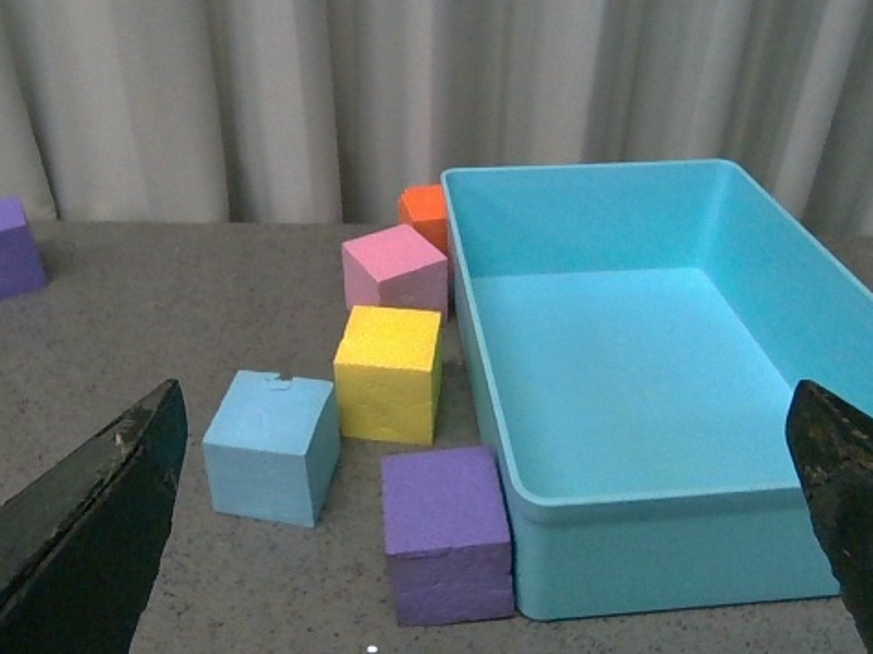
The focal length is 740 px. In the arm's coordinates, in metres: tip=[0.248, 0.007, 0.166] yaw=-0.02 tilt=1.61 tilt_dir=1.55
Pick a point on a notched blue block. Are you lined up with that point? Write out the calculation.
Notched blue block: pixel (273, 444)
Where the gripper would land if lowered vertically: below the picture
Error right in the picture ≈ -0.089 m
Error up in the picture ≈ 0.219 m
Picture right, in the arm's axes = (cos(yaw), sin(yaw)) = (cos(-0.02), sin(-0.02)) = (1.000, -0.020)
Picture up, in the arm's axes = (-sin(yaw), cos(yaw)) = (0.020, 1.000)
Move = error right * picture right + error up * picture up = -0.089 * (1.000, -0.020) + 0.219 * (0.020, 1.000) = (-0.085, 0.221) m
Target = tip + move = (0.248, 0.007) + (-0.085, 0.221) = (0.163, 0.228) m
Length of the move = sqrt((-0.085)^2 + 0.221^2) = 0.237 m
Lined up (within 0.02 m)? 0.237 >= 0.02, so no
